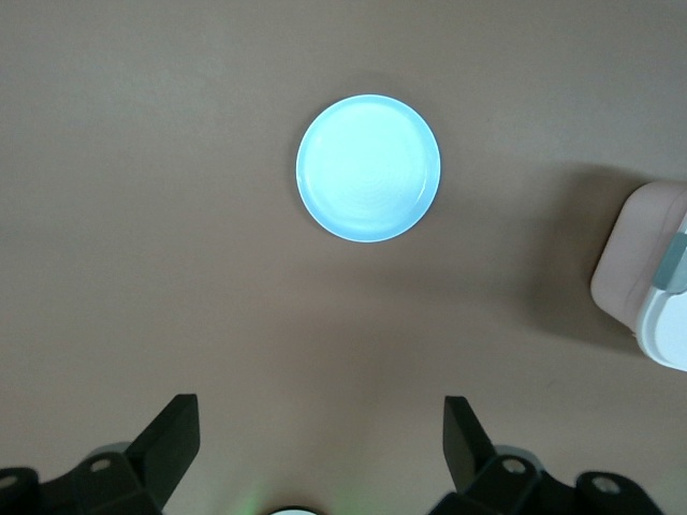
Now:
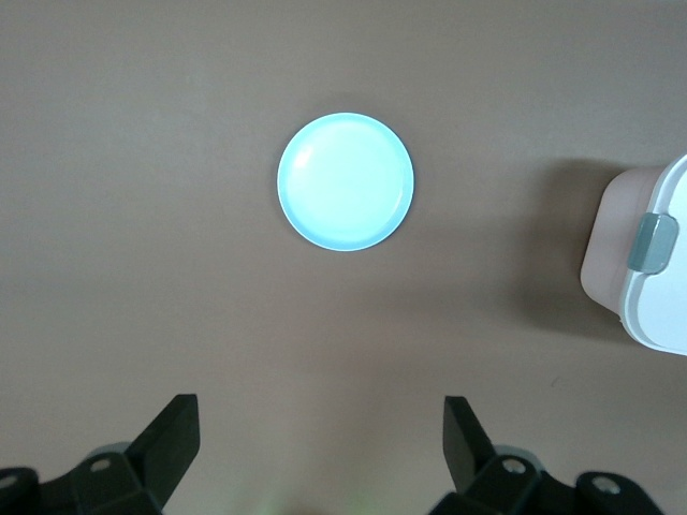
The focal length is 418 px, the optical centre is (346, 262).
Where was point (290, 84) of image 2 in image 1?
[318, 56]
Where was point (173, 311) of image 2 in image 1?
[171, 291]
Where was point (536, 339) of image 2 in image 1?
[539, 342]
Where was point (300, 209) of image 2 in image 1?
[317, 194]
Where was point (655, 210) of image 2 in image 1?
[686, 231]
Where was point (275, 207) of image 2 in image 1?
[291, 189]
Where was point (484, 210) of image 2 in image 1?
[505, 210]
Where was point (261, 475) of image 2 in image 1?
[252, 461]
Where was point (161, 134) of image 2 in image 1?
[170, 98]
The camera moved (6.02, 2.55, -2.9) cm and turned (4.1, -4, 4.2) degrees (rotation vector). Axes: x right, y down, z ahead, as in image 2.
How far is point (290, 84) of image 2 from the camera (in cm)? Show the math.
Same point in image 1: (318, 56)
Lens distortion: small
Corrected for the turn = (318, 56) rotated by (-4.1, 4, -4.2) degrees = (334, 94)
Disparity in x = 334 − 290 = 44 px
Pixels from centre = 334 − 346 = -12 px
Depth = (focal length × move right − pixels from centre × move ahead) ÷ disparity = (418 × 6.02 − (-12) × (-2.9)) ÷ 44 = (2516.36 − 34.8) ÷ 44 = 2481.56 ÷ 44 = 56.4 cm
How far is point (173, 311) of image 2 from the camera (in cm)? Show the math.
Same point in image 1: (171, 291)
Lens distortion: small
Corrected for the turn = (171, 291) rotated by (-4.1, 4, -4.2) degrees = (207, 332)
Disparity in x = 207 − 173 = 34 px
Pixels from centre = 207 − 346 = -139 px
Depth = (focal length × move right − pixels from centre × move ahead) ÷ disparity = (418 × 6.02 − (-139) × (-2.9)) ÷ 34 = (2516.36 − 403.1) ÷ 34 = 2113.26 ÷ 34 = 62.2 cm
